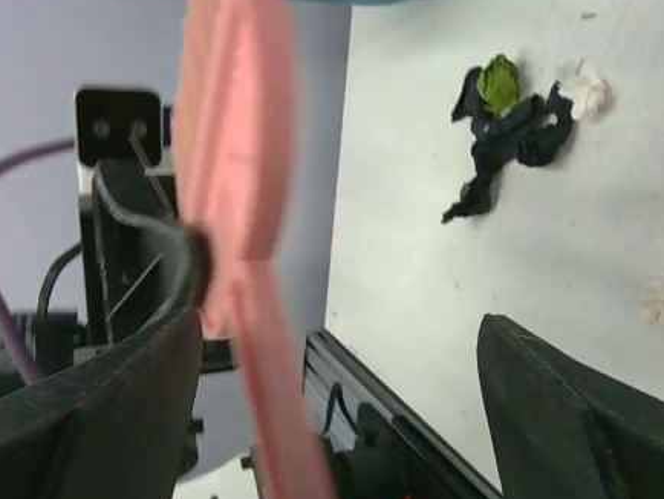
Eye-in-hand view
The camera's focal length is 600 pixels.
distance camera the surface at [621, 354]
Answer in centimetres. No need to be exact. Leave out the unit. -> 35
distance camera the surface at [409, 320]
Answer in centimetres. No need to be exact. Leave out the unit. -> 59
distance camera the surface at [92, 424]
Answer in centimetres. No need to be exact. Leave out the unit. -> 9
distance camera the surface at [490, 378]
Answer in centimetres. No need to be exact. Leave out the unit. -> 13
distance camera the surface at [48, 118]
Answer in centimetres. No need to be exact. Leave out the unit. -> 66
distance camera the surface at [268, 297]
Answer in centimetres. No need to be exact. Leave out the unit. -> 14
